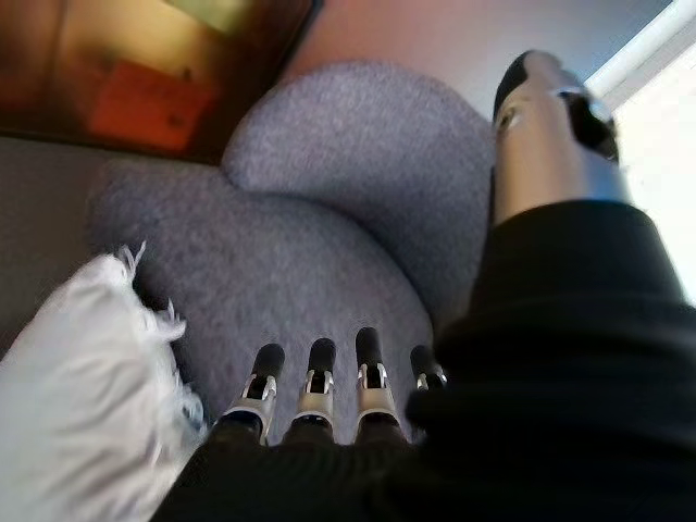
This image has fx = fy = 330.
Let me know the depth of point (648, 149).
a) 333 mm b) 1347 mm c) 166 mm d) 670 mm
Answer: b) 1347 mm
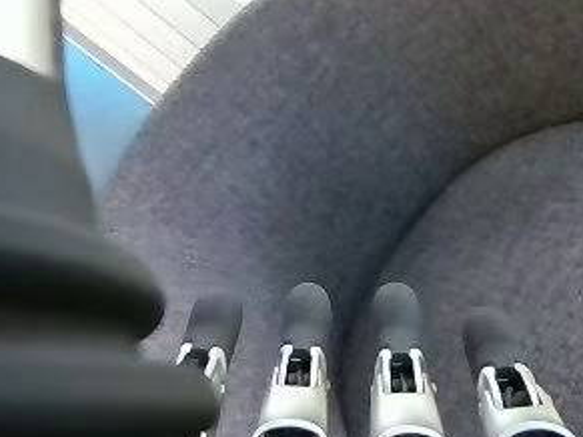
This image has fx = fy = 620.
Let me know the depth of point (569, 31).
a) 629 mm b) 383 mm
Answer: a) 629 mm
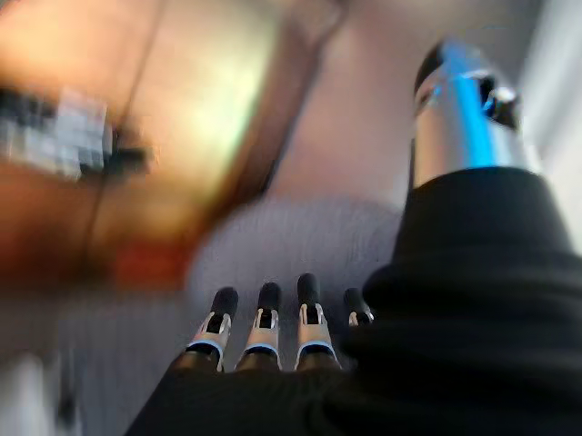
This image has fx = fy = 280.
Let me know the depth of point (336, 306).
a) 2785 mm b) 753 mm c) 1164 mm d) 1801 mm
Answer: b) 753 mm
